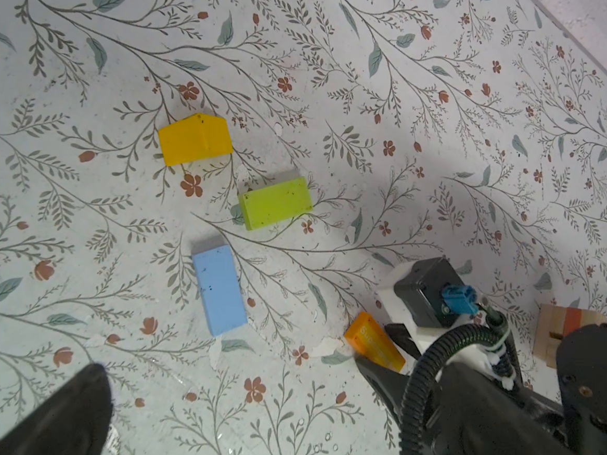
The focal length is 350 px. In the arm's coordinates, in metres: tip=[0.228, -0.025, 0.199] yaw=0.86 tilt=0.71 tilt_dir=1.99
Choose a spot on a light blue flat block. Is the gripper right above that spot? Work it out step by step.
Light blue flat block: at (219, 289)
Where the gripper would land: (189, 295)
Offset right in the image ~ 0.021 m
Offset up in the image ~ 0.005 m
Image right, in the arm's axes = (cos(yaw), sin(yaw)) = (cos(0.86), sin(0.86)) = (0.652, 0.758)
Image up, in the arm's axes = (-sin(yaw), cos(yaw)) = (-0.758, 0.652)
Move = offset right * image right + offset up * image up = 0.021 * (0.652, 0.758) + 0.005 * (-0.758, 0.652) = (0.010, 0.019) m
Goal = tip + move = (0.228, -0.025) + (0.010, 0.019) = (0.238, -0.006) m
Length of the move = sqrt(0.010**2 + 0.019**2) = 0.021 m
Lined up (within 0.02 m)? 0.021 >= 0.02, so no
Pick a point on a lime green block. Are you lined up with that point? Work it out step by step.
Lime green block: at (275, 202)
Where the gripper would land: (189, 295)
Offset right in the image ~ 0.066 m
Offset up in the image ~ 0.070 m
Image right, in the arm's axes = (cos(yaw), sin(yaw)) = (cos(0.86), sin(0.86)) = (0.652, 0.758)
Image up, in the arm's axes = (-sin(yaw), cos(yaw)) = (-0.758, 0.652)
Move = offset right * image right + offset up * image up = 0.066 * (0.652, 0.758) + 0.070 * (-0.758, 0.652) = (-0.010, 0.096) m
Goal = tip + move = (0.228, -0.025) + (-0.010, 0.096) = (0.218, 0.071) m
Length of the move = sqrt((-0.010)**2 + 0.096**2) = 0.097 m
Lined up (within 0.02 m)? 0.097 >= 0.02, so no
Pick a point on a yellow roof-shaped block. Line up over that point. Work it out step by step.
Yellow roof-shaped block: at (195, 139)
Where the gripper would land: (189, 295)
Offset right in the image ~ -0.004 m
Offset up in the image ~ 0.112 m
Image right, in the arm's axes = (cos(yaw), sin(yaw)) = (cos(0.86), sin(0.86)) = (0.652, 0.758)
Image up, in the arm's axes = (-sin(yaw), cos(yaw)) = (-0.758, 0.652)
Move = offset right * image right + offset up * image up = -0.004 * (0.652, 0.758) + 0.112 * (-0.758, 0.652) = (-0.088, 0.070) m
Goal = tip + move = (0.228, -0.025) + (-0.088, 0.070) = (0.140, 0.045) m
Length of the move = sqrt((-0.088)**2 + 0.070**2) = 0.112 m
Lined up to begin with (within 0.02 m)? 0.112 >= 0.02, so no
